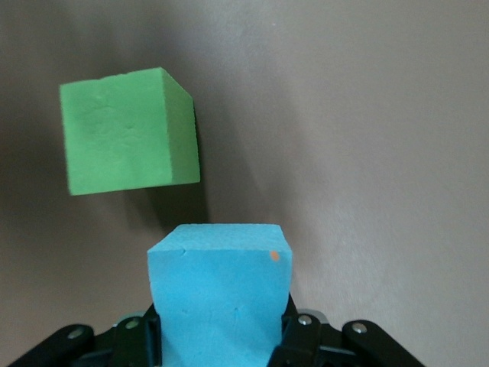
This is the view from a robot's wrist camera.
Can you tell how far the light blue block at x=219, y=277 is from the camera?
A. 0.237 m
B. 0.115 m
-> B.
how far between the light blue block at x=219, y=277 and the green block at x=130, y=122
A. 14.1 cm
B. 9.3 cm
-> B.
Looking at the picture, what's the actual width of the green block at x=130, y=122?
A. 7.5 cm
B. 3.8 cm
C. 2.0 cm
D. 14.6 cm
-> A.
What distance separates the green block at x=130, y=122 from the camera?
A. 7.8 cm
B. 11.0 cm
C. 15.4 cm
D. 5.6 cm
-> C.
